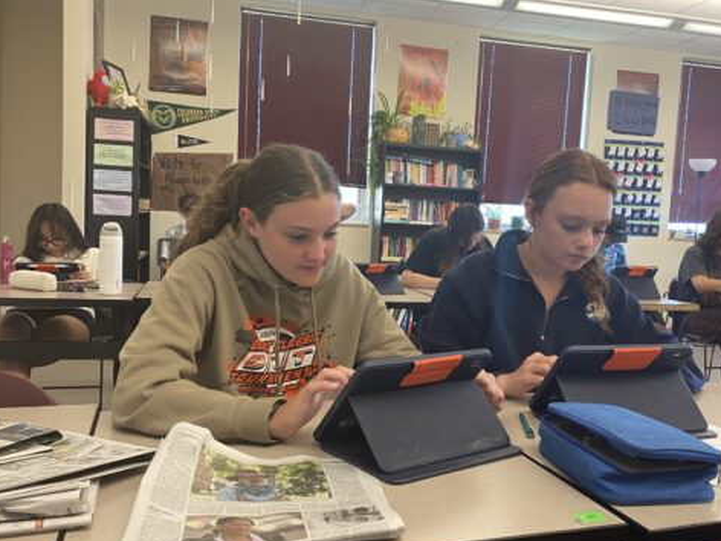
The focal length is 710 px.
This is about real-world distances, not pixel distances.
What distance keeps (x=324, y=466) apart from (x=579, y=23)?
20.8 ft

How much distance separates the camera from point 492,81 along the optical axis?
687cm

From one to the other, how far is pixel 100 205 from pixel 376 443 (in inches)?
168

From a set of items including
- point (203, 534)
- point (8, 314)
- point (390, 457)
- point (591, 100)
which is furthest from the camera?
point (591, 100)

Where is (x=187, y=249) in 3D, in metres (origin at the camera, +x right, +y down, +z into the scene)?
(-0.36, -0.04, 1.50)

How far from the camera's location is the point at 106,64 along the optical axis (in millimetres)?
5364

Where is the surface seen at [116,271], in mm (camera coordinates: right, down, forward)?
(-1003, 4, 2940)

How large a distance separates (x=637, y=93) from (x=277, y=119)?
3659 millimetres

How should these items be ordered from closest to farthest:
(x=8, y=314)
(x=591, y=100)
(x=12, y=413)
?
(x=12, y=413)
(x=8, y=314)
(x=591, y=100)

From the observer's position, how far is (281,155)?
1.50m

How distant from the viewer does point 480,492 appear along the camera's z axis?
37.2 inches

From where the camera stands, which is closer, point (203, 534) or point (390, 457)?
point (203, 534)

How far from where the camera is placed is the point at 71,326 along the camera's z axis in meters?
3.41

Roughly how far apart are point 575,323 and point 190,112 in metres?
5.17

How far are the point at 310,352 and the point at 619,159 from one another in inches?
254

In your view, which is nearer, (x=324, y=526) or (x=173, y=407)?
(x=324, y=526)

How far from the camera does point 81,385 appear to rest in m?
4.22

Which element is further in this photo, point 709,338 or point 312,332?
point 709,338

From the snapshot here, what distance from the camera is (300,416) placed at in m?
1.09

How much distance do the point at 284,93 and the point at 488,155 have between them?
204 centimetres

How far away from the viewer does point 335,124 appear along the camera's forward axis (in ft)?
21.6

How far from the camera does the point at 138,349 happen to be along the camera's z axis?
3.93ft

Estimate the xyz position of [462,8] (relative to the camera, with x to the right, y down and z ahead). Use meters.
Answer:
(0.89, -2.29, 6.21)
